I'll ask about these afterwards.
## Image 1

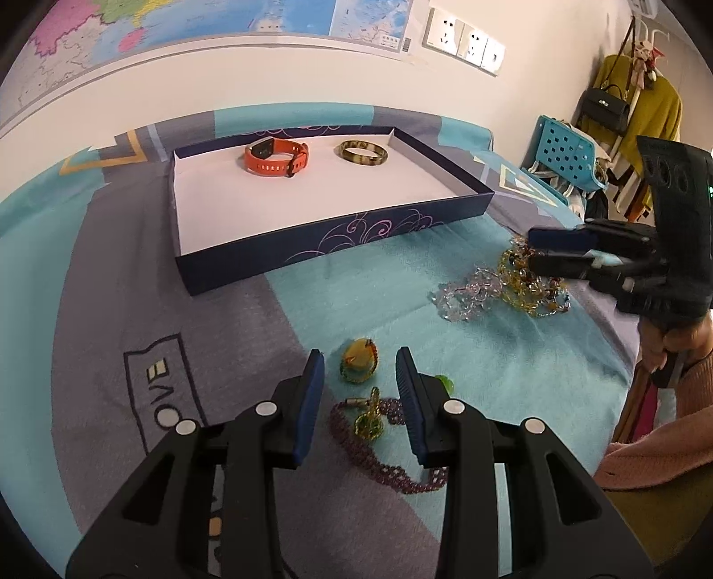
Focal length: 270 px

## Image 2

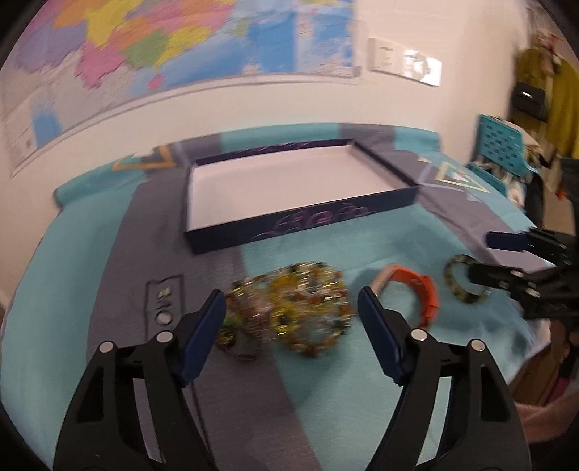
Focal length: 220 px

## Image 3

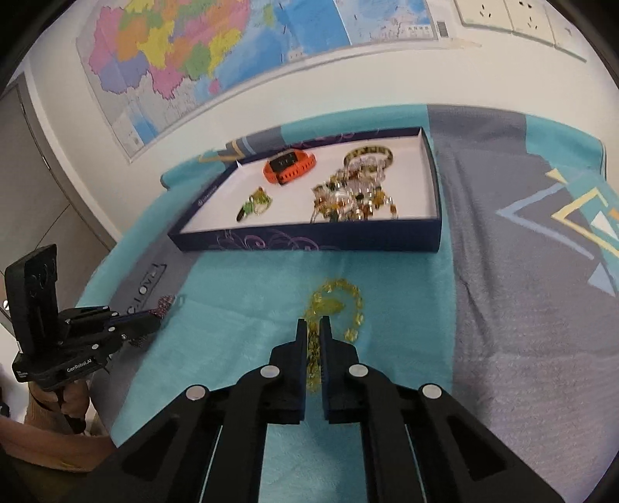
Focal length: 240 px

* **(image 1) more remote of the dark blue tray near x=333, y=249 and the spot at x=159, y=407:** The dark blue tray near x=333, y=249
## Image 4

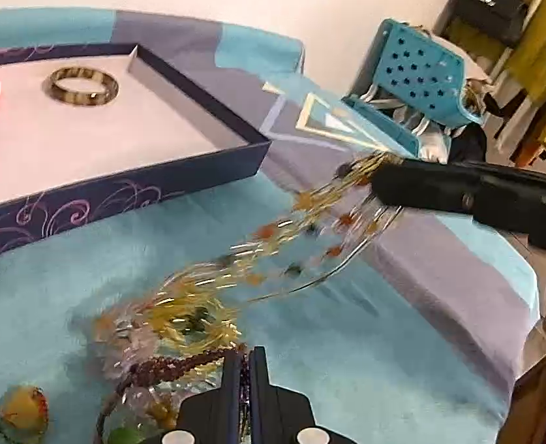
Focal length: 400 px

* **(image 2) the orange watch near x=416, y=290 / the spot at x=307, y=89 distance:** 16.4 inches
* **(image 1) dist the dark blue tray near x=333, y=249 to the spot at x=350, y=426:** 4.6 inches
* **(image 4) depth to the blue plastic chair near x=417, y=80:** 33.3 inches
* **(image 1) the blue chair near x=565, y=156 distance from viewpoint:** 24.3 inches
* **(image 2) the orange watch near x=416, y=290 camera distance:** 6.8 inches
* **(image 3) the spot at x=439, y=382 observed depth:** 4.0 inches
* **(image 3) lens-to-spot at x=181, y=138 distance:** 18.4 inches
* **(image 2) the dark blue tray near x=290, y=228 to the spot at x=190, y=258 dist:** 4.2 inches
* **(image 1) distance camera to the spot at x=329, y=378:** 5.2 inches
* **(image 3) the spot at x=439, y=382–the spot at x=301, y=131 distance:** 16.0 inches
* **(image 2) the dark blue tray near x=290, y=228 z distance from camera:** 9.1 inches
